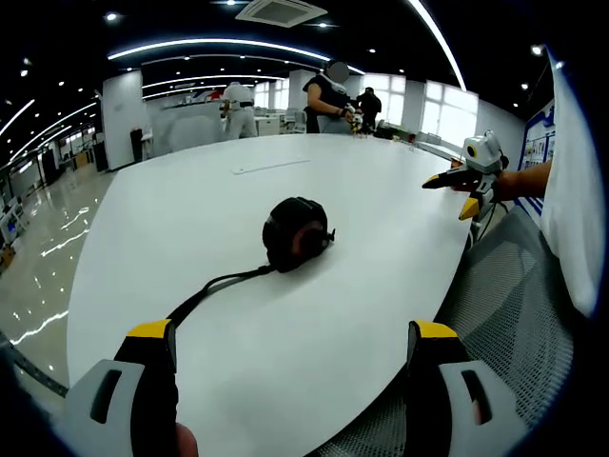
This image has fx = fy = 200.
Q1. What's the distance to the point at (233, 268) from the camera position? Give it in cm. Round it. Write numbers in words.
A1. Twenty-six centimetres

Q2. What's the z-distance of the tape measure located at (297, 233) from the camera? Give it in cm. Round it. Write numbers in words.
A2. Twenty-three centimetres

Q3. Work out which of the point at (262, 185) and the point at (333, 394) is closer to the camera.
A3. The point at (333, 394)

